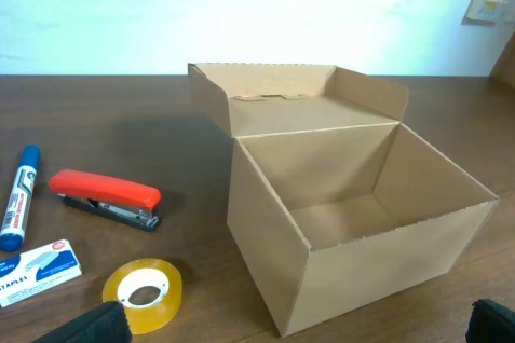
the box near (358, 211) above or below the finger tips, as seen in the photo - Above
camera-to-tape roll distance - 27 cm
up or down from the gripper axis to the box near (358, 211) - Down
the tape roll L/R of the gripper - Left
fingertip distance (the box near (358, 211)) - 32 cm
